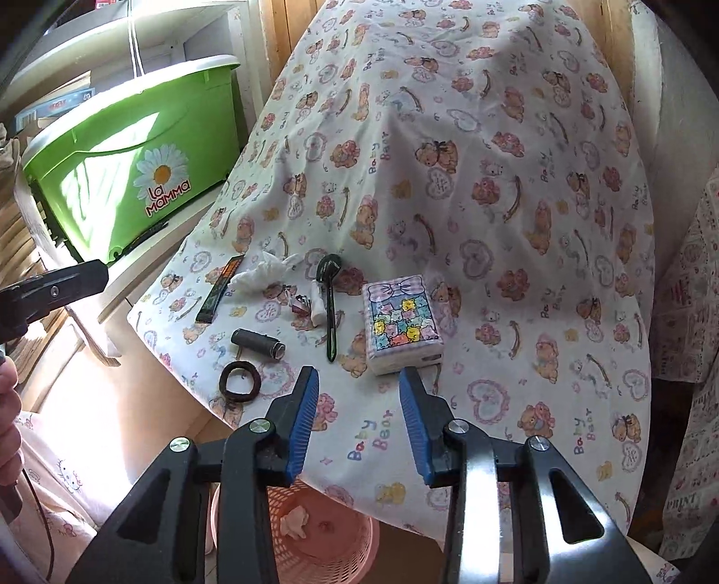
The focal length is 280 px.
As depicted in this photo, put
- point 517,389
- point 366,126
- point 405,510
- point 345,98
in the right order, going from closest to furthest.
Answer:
point 405,510, point 517,389, point 366,126, point 345,98

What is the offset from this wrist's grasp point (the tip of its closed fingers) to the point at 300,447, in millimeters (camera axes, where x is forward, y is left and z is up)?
(-54, 19, -8)

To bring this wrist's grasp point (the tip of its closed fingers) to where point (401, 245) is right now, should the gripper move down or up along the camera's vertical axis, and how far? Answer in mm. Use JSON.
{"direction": "up", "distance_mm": 88}

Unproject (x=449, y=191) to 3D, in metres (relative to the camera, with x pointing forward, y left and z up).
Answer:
(0.218, -0.079, 0.097)

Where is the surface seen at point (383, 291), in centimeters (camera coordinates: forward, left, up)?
(22.0, -2.0, 0.9)

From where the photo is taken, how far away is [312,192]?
0.927 ft

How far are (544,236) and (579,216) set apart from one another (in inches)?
2.60

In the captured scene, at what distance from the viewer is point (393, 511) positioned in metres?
0.132

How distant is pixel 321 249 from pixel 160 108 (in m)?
0.393

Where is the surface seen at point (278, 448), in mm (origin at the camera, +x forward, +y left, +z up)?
(67, 22, -41)

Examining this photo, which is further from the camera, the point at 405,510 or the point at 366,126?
the point at 366,126

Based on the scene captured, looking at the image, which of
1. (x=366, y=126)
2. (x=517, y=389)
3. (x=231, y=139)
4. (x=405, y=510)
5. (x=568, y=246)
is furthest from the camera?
(x=231, y=139)

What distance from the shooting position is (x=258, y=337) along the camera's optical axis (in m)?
0.221

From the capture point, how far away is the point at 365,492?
0.141m

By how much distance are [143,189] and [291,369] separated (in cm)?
41.7

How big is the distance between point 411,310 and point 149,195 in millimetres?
471

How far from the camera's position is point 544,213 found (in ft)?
0.642

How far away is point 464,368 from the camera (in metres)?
0.199

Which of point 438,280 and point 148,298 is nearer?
point 438,280

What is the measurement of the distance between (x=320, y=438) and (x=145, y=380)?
1.472 feet

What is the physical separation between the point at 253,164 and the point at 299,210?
15.2 centimetres

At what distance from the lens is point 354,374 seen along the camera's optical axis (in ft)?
0.670

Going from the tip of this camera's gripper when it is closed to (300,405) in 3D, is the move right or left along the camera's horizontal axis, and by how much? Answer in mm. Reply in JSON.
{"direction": "left", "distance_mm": 21}

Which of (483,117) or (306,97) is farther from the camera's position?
(306,97)

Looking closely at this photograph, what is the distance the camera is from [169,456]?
0.055 meters

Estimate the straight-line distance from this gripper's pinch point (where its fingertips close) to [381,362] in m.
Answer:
0.061

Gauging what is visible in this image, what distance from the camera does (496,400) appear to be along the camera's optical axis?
17.6cm
